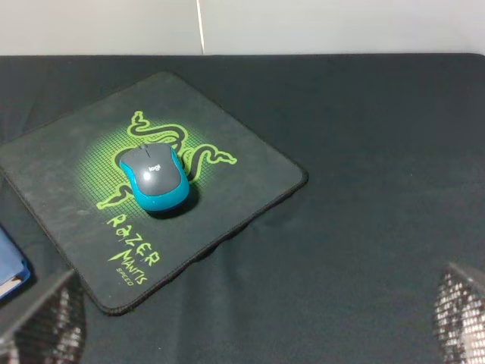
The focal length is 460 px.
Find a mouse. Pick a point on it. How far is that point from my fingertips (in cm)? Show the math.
Where the fingertips would meet: pixel (253, 298), depth ≈ 12.0 cm
Mouse: pixel (152, 168), depth ≈ 45.2 cm
Ahead = object depth - fingertip depth = 45.2 - 12.0 = 33.2 cm
Right of the fingertips ≈ -9.2 cm
Down from the fingertips ≈ -4.4 cm
Total distance = √(ahead² + right² + down²) = √(33.2² + (-9.2)² + (-4.4)²) = 34.7 cm
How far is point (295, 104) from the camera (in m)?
0.577
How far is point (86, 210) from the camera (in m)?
0.467
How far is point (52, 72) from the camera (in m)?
0.636
